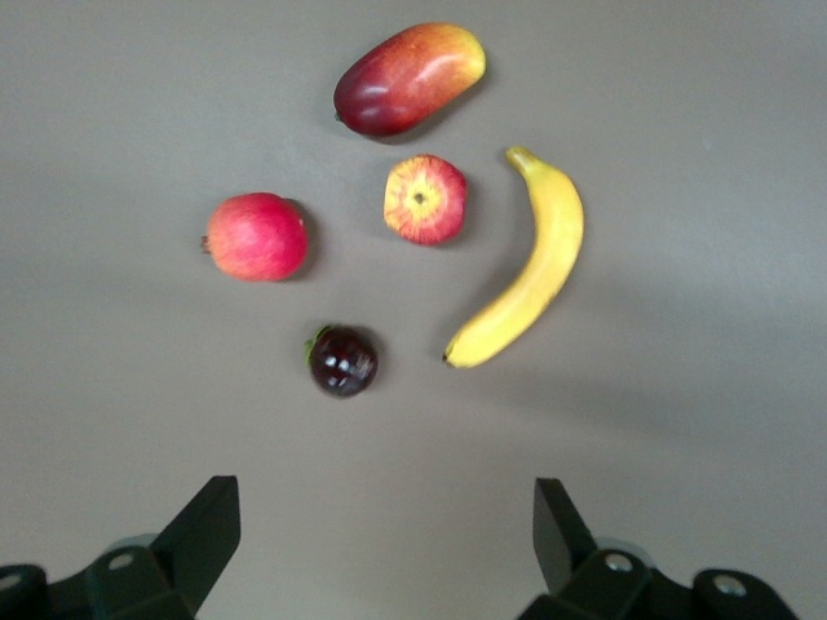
Prompt: With the camera turning rightward, would whatever is at the centre of the current view leave the shot later or earlier than the plain pinkish-red round fruit near (256, 235)?
Response: Later

Prompt: If a waterline drawn on the image rose steadily from its bottom edge, which of the small dark fruit near (343, 361) or the apple near (427, 190) would it reach last?
Response: The apple

Prompt: Counting pixel rows from the top of the image, which of the plain pinkish-red round fruit near (256, 235) or the small dark fruit near (343, 361) has the higher row index?
Response: The small dark fruit

Prompt: With pixel x growing to the right, is the x of the banana near (518, 306) minus the x of the small dark fruit near (343, 361) positive or negative?
Response: Positive

Prompt: To measure how far the small dark fruit near (343, 361) is from the gripper, holding the tape's zero end at the gripper, which way would the tape run as seen from the camera, left or right?
Response: Left

Prompt: Scanning the picture left to right like English text, which would you reach first, the apple near (427, 190) or the plain pinkish-red round fruit near (256, 235)?
Response: The plain pinkish-red round fruit

